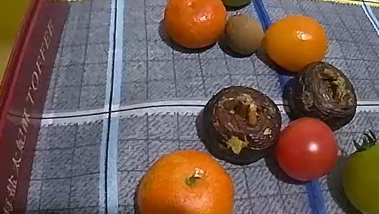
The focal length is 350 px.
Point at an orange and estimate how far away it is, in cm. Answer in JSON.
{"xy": [184, 196], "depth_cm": 13.4}
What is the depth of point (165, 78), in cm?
20.3
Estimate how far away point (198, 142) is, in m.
0.181
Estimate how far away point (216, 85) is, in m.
0.201
